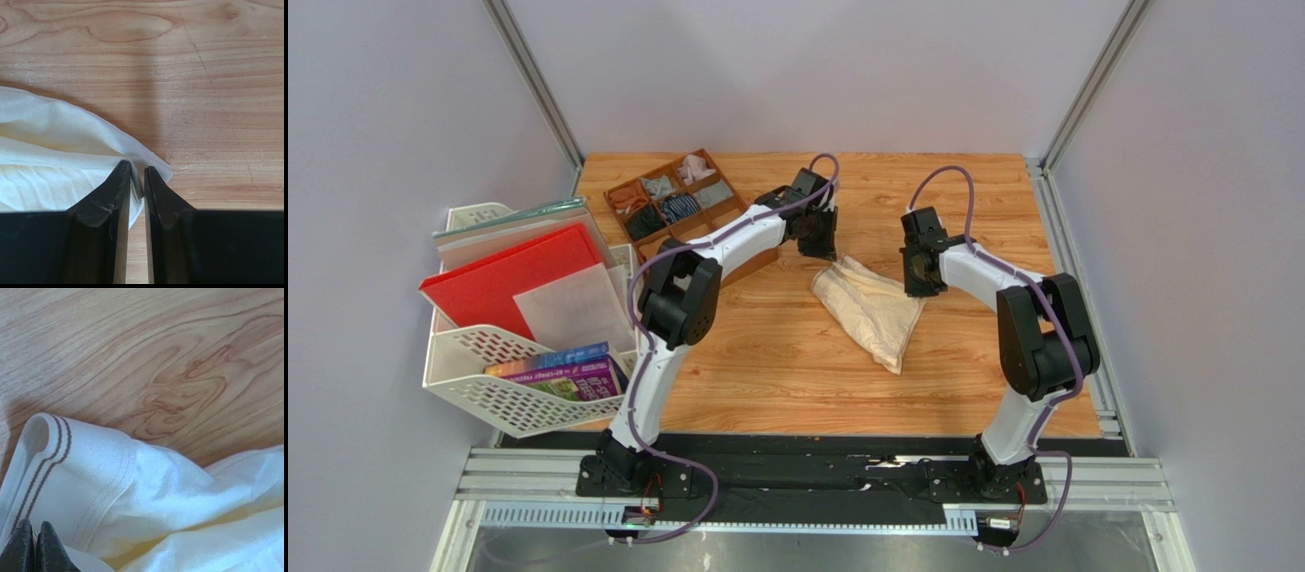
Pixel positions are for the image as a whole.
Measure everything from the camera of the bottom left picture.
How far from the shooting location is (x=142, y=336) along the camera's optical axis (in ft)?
0.61

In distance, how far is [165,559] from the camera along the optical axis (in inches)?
7.80

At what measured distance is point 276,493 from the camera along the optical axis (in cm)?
23.5

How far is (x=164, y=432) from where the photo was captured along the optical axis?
0.666ft

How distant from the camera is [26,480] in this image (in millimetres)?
165

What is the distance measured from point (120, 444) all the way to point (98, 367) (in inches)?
1.11

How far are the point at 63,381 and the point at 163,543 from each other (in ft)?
0.25

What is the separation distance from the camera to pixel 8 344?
0.16m

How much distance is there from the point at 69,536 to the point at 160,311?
0.292 feet

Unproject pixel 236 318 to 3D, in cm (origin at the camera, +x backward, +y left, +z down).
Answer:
(-20.8, -3.5, -4.3)

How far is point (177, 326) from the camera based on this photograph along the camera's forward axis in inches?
7.59

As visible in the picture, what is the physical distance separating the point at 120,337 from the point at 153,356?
0.02 metres

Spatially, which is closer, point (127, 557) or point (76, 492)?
point (76, 492)

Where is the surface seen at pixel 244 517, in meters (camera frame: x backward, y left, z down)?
(-0.226, -0.043, 0.039)

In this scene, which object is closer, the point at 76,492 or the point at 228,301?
the point at 76,492

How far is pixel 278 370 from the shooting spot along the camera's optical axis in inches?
9.00
